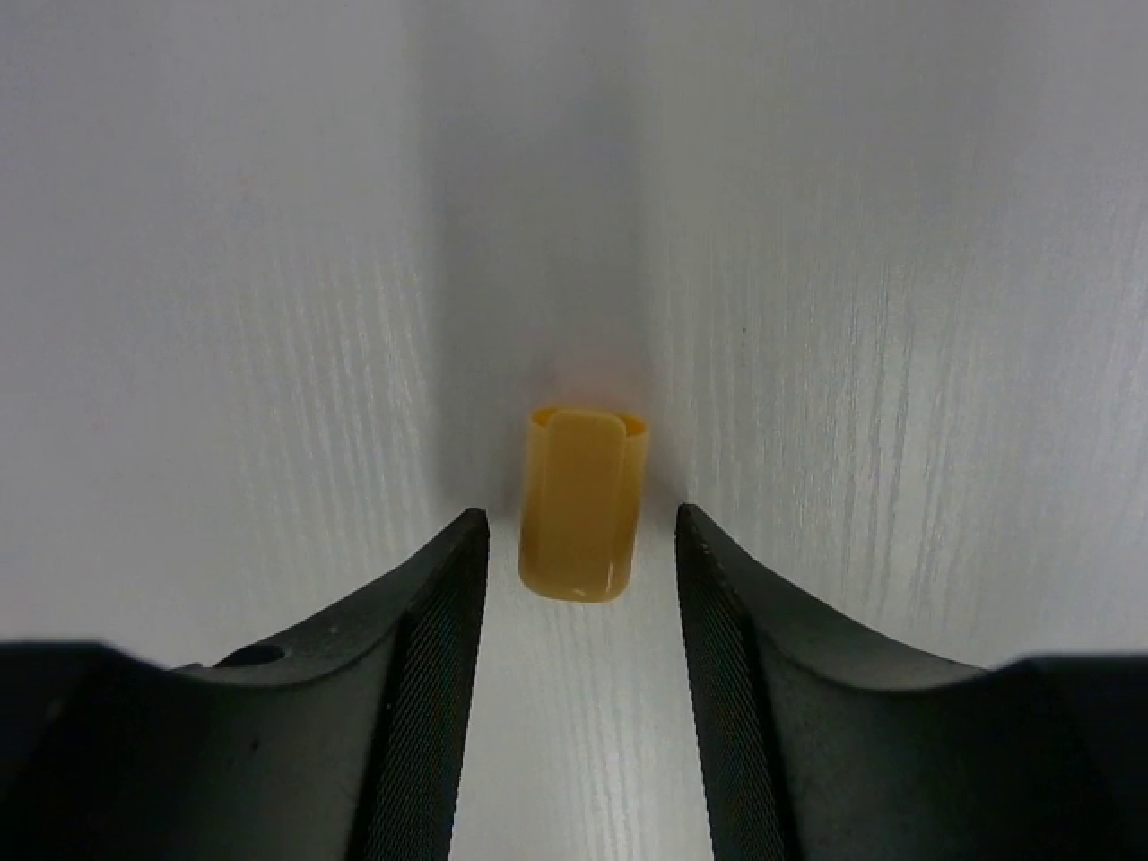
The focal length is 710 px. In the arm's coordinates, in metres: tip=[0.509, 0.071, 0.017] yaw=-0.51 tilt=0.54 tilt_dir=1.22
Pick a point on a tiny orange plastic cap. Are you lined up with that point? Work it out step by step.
Tiny orange plastic cap: pixel (582, 503)
Where the gripper would land: (576, 521)
Gap right in the image ~ 0.002 m
Gap up in the image ~ 0.008 m
Image right, in the arm's axes = (cos(yaw), sin(yaw)) = (cos(-0.51), sin(-0.51)) = (0.873, -0.488)
Image up, in the arm's axes = (-sin(yaw), cos(yaw)) = (0.488, 0.873)
Move = gap right * image right + gap up * image up = 0.002 * (0.873, -0.488) + 0.008 * (0.488, 0.873) = (0.006, 0.006) m
Target = tip + move = (0.509, 0.071) + (0.006, 0.006) = (0.515, 0.077) m
Distance to move = sqrt(0.006**2 + 0.006**2) = 0.008 m
Lined up (within 0.02 m)? 0.008 < 0.02, so yes
